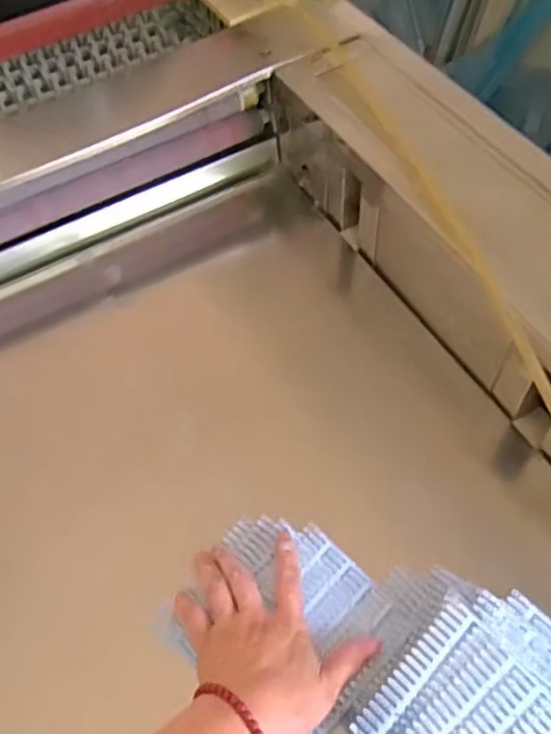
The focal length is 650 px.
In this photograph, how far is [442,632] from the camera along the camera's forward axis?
45.0 cm

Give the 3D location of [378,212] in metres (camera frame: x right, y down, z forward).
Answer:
(0.101, -0.154, 0.641)

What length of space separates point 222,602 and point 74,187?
1.534 ft

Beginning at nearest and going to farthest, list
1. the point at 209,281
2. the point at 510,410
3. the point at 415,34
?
the point at 510,410 < the point at 209,281 < the point at 415,34

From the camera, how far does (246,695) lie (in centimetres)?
40.8

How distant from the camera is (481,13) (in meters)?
1.769

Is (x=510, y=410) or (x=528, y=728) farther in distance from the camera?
(x=510, y=410)

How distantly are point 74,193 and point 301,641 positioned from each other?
1.691ft

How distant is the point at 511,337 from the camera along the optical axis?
52.5 cm

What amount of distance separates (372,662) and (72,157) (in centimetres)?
56.1

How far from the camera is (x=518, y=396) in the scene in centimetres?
56.9

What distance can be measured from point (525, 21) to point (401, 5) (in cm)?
51.7

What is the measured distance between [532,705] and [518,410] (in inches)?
9.43

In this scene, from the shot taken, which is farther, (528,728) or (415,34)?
(415,34)

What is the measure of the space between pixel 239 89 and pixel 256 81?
0.021 metres

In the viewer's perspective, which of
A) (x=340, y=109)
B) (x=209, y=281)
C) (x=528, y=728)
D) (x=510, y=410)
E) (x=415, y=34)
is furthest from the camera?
(x=415, y=34)

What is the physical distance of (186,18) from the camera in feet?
2.893

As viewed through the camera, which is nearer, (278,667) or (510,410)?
(278,667)

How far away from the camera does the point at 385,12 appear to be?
2.053 m

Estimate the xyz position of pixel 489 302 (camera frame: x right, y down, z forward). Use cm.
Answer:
(17.4, -5.3, 53.3)

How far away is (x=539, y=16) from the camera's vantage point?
162.6 cm

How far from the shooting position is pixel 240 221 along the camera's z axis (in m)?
0.861

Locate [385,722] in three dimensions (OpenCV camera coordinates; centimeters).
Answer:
(7.0, 22.9, 42.9)
